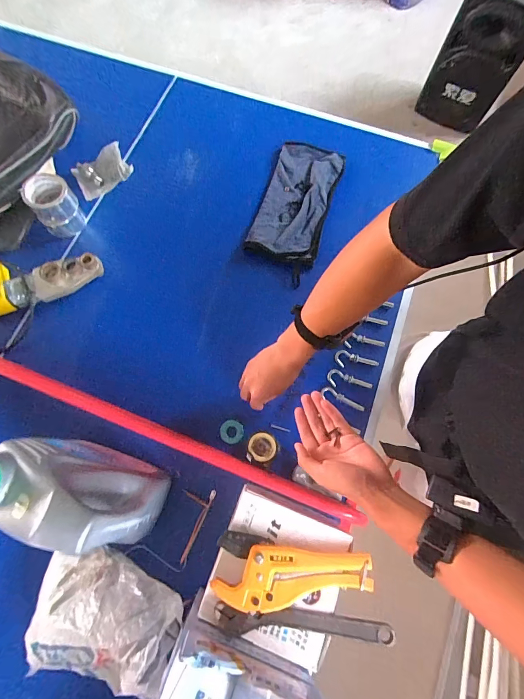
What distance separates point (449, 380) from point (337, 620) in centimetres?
36.4

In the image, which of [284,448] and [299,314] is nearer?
[299,314]

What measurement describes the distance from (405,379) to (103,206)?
77.1cm

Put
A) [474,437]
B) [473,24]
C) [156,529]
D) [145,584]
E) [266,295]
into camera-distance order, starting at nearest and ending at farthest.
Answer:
[474,437] → [145,584] → [156,529] → [266,295] → [473,24]

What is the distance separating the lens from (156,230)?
0.84 meters

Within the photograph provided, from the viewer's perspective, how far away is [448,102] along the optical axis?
1.54m

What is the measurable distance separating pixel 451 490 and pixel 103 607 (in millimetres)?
480

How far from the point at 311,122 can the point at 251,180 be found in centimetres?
21.7

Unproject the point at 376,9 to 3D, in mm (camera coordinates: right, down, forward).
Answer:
(626, -1864, 1874)

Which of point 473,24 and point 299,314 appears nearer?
point 299,314

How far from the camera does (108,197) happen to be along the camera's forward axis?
2.639 feet

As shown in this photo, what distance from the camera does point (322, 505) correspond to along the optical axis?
488mm

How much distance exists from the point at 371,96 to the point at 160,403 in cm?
190.3

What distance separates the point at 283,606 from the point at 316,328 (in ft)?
1.21

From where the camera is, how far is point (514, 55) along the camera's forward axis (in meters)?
1.35

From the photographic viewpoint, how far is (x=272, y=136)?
0.82 m

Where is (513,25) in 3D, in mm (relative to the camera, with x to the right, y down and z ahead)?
(924, -1188, 1253)

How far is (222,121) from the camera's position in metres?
0.85

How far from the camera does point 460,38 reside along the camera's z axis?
1.30 m

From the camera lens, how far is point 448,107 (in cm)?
156.0

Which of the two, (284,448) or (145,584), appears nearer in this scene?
(145,584)

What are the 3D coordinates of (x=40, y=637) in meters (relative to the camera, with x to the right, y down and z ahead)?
(-0.312, 0.405, 0.481)

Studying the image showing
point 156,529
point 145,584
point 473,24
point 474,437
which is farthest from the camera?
point 473,24
